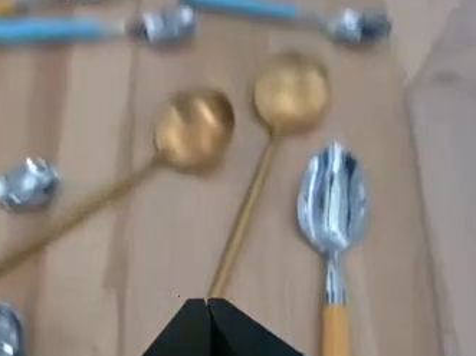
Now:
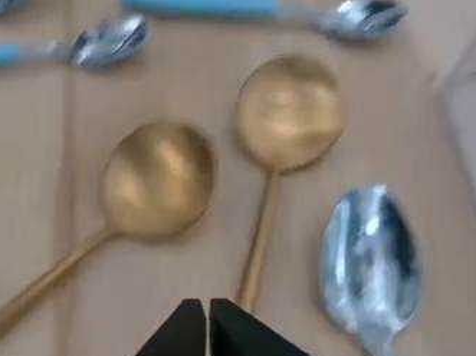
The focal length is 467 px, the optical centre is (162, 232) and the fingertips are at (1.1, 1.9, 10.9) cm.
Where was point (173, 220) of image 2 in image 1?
[201, 157]
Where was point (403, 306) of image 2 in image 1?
[351, 231]
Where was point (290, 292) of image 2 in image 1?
[275, 215]
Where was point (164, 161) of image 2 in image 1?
[200, 115]
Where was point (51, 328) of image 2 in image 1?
[112, 220]
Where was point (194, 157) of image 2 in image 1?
[222, 115]
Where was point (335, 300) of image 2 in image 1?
[305, 222]
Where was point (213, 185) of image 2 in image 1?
[231, 137]
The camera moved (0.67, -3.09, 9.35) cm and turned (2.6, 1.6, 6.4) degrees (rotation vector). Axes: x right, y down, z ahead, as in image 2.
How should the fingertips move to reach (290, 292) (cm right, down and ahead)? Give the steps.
Same point in image 1: (275, 215)
Lens distortion: small
Corrected for the turn = (275, 215) rotated by (-2.6, -1.6, -6.4) degrees = (260, 225)
Parallax in y = 225 − 292 = -67 px
Pixels from centre = 225 − 232 = -7 px
Depth = (focal length × move down − pixels from centre × move ahead) ÷ parallax = (467 × (-3.09) − (-7) × 9.35) ÷ (-67) = (-1443.03 − (-65.45)) ÷ (-67) = -1377.58 ÷ (-67) = 20.6 cm
Right of the camera = (x − centre x) × depth ÷ focal length = (290 − 162) × 20.6 ÷ 467 = 5.6 cm
Down from the camera = (y − centre y) × depth ÷ focal length = (292 − 232) × 20.6 ÷ 467 = 2.6 cm
From the fingertips = (right, down, depth) − fingertips = (5.6, 2.6, 20.6) − (1.1, 1.9, 10.9) = (4.5, 0.7, 9.7) cm
Between the fingers? no
